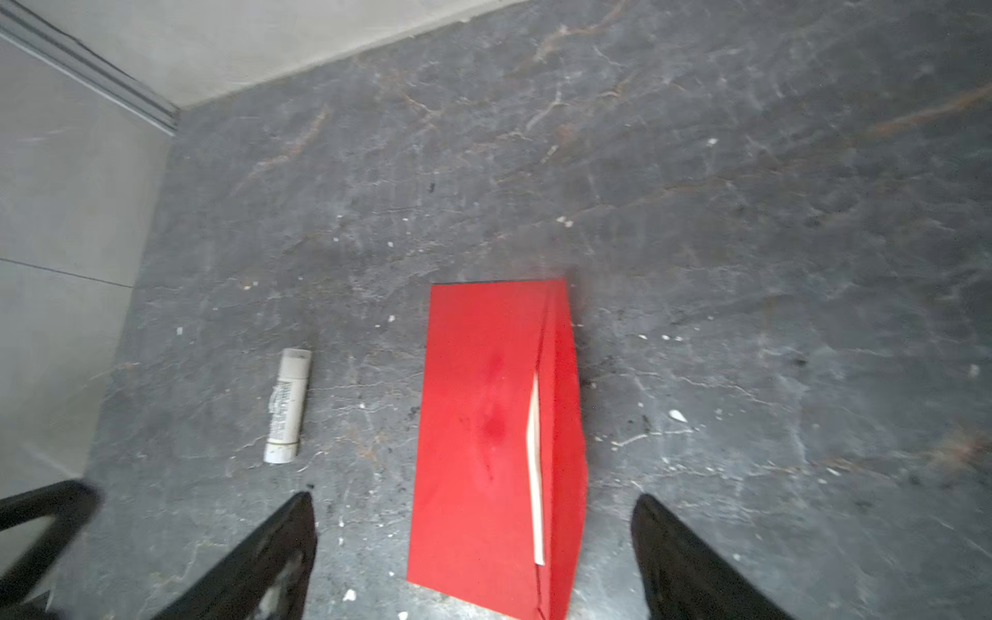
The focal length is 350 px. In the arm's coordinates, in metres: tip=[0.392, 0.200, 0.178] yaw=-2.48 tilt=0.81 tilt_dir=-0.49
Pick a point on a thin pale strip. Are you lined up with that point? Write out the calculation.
Thin pale strip: pixel (533, 466)
Going straight down, the gripper lands at: (564, 446)
Gap right in the picture ≈ -0.022 m
Gap up in the picture ≈ -0.013 m
Picture right, in the arm's axes = (cos(yaw), sin(yaw)) = (cos(-2.48), sin(-2.48)) = (-0.789, -0.614)
Picture up, in the arm's axes = (-sin(yaw), cos(yaw)) = (0.614, -0.789)
Move = gap right × picture right + gap up × picture up = -0.022 × (-0.789, -0.614) + (-0.013) × (0.614, -0.789) = (0.009, 0.024) m
Target = tip + move = (0.392, 0.200) + (0.009, 0.024) = (0.401, 0.224) m
Distance to move = √(0.009² + 0.024²) = 0.026 m
Lined up (within 0.02 m)? 0.026 ≥ 0.02, so no
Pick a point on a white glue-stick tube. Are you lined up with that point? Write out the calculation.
White glue-stick tube: pixel (288, 404)
Going straight down, the gripper lands at: (564, 446)
Gap right in the picture ≈ -0.248 m
Gap up in the picture ≈ 0.028 m
Picture right, in the arm's axes = (cos(yaw), sin(yaw)) = (cos(-2.48), sin(-2.48)) = (-0.789, -0.614)
Picture up, in the arm's axes = (-sin(yaw), cos(yaw)) = (0.614, -0.789)
Move = gap right × picture right + gap up × picture up = -0.248 × (-0.789, -0.614) + 0.028 × (0.614, -0.789) = (0.213, 0.130) m
Target = tip + move = (0.392, 0.200) + (0.213, 0.130) = (0.605, 0.330) m
Distance to move = √(0.213² + 0.130²) = 0.250 m
Lined up (within 0.02 m)? 0.250 ≥ 0.02, so no
